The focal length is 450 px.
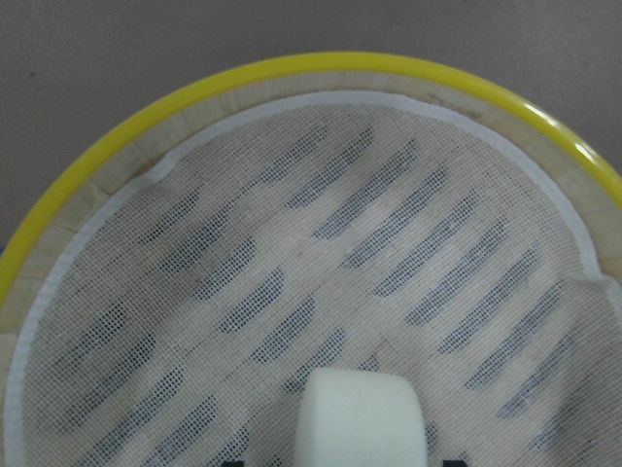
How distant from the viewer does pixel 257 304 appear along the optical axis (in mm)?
164

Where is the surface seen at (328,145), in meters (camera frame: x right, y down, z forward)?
(0.006, -0.033, 0.168)

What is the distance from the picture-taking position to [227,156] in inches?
6.49

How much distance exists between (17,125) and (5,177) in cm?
2.4

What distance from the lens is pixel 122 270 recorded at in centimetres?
15.7

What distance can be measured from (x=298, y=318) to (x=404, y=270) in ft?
0.143

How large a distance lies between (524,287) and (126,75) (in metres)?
0.190

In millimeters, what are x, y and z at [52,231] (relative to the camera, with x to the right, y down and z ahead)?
(-76, -1, 132)

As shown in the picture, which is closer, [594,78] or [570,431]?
[570,431]

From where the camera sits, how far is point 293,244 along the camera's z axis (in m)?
0.168

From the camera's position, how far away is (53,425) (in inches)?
5.63

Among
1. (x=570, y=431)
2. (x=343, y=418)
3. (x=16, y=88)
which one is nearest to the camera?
(x=343, y=418)

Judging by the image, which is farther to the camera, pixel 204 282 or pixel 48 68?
pixel 48 68

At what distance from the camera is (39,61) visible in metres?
0.201

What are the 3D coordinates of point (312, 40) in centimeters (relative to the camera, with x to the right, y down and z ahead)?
(0.1, -9.1, 21.0)

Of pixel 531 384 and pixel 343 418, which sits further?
pixel 531 384

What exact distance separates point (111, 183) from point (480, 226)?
0.432ft

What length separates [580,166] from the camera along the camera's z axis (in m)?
0.144

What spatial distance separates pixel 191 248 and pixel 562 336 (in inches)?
5.52

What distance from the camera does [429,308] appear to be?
0.552ft

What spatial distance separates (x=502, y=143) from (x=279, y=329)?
103 millimetres

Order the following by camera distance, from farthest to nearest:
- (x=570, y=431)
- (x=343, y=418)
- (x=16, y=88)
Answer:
(x=16, y=88) → (x=570, y=431) → (x=343, y=418)

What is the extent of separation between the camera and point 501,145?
158mm
